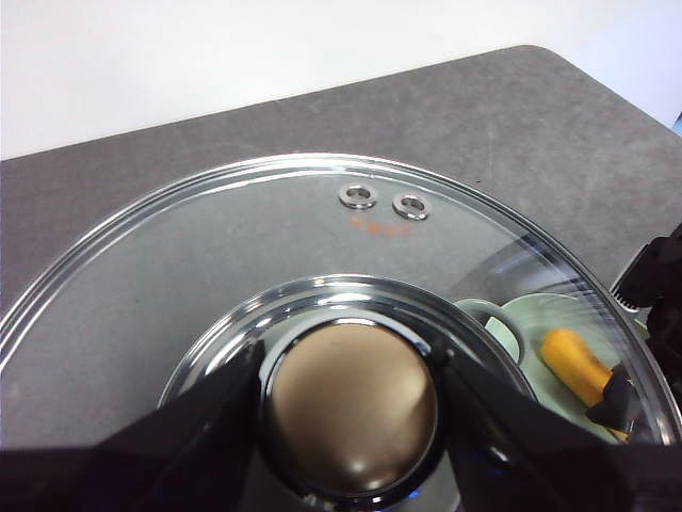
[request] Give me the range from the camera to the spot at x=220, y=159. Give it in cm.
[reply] 67.0
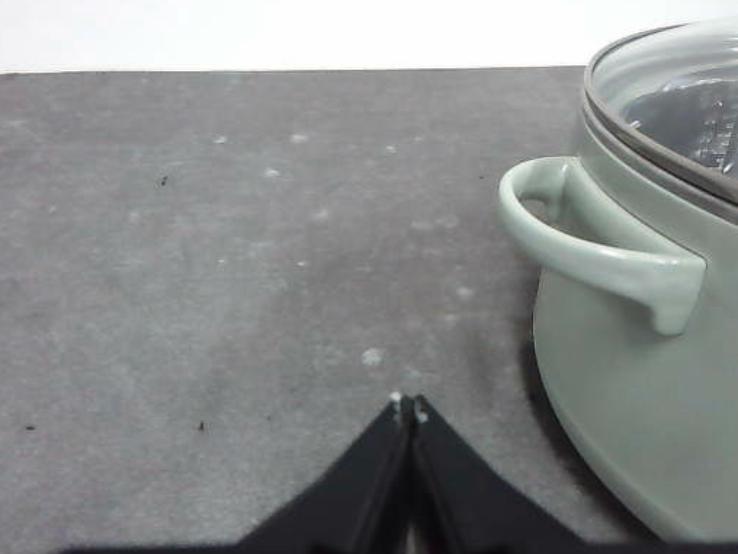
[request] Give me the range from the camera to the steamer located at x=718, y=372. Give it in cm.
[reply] 17.4
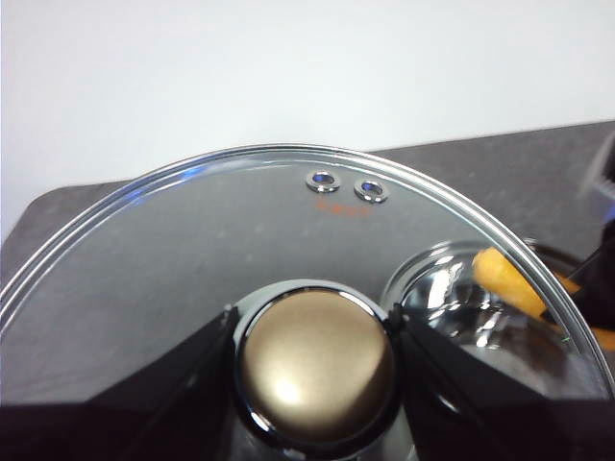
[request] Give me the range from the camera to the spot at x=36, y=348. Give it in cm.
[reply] 17.1
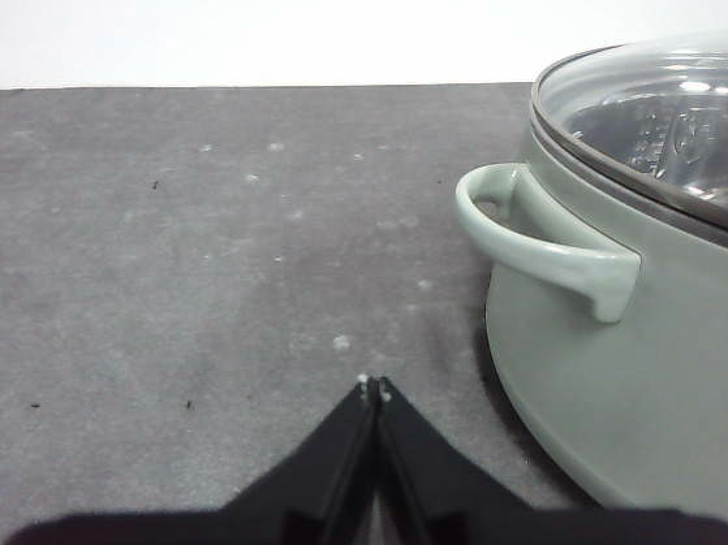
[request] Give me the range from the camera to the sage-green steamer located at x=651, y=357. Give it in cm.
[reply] 17.8
